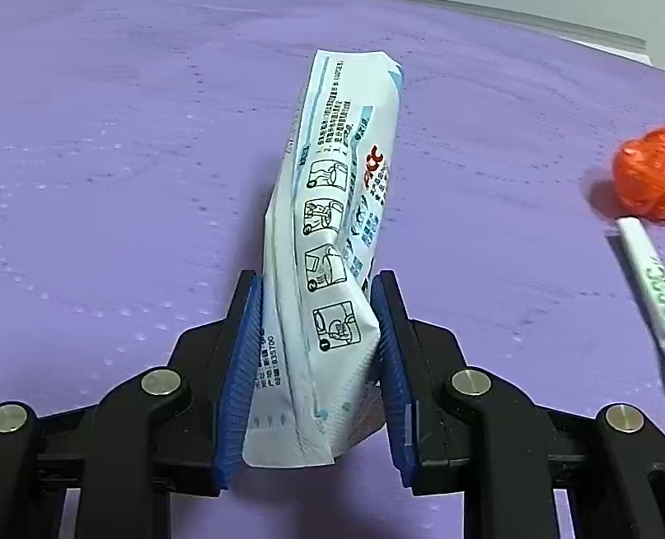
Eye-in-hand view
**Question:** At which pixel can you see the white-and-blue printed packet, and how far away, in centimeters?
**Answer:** <337, 223>, 12.2 cm

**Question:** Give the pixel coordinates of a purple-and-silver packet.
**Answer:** I'd need a view that shows the purple-and-silver packet, and this one doesn't.

